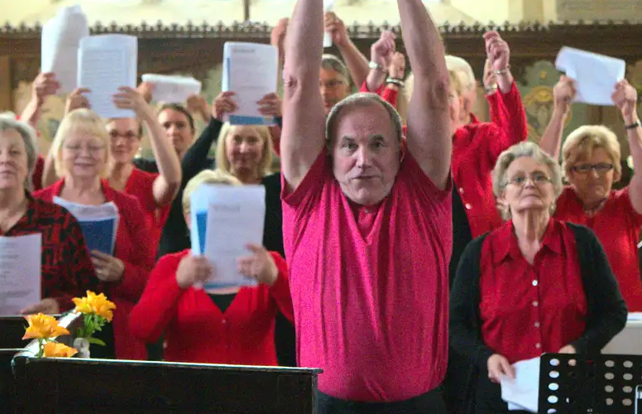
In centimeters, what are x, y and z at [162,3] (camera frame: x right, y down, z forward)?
(-132, -169, 1083)

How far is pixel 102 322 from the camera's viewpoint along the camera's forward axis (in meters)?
3.16

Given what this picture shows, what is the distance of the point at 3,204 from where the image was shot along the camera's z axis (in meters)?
3.82

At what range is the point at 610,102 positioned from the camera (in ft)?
15.2

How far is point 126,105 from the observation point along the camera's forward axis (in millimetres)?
4802

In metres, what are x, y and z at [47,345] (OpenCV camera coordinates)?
(-0.58, 0.29, 2.77)

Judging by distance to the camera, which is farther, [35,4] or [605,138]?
[35,4]

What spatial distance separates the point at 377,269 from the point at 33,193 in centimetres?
175

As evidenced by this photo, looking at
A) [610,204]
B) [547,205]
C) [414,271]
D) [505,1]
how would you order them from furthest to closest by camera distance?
1. [505,1]
2. [610,204]
3. [547,205]
4. [414,271]

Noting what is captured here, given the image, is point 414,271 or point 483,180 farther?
point 483,180

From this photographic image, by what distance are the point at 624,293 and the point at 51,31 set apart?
242 cm

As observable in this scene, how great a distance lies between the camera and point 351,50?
465 centimetres

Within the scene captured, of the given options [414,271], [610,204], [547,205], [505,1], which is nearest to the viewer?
[414,271]

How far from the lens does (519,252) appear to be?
11.9 ft

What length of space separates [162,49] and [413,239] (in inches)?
296

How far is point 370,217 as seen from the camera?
9.42ft

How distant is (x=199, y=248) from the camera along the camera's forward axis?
12.1 ft

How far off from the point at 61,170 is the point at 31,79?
592 centimetres

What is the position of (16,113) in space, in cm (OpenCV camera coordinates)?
(-238, -73, 1020)

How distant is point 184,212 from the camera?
13.7 ft

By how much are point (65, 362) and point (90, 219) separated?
1636mm

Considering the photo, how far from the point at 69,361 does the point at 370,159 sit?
0.77 metres

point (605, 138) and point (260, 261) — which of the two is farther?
point (605, 138)
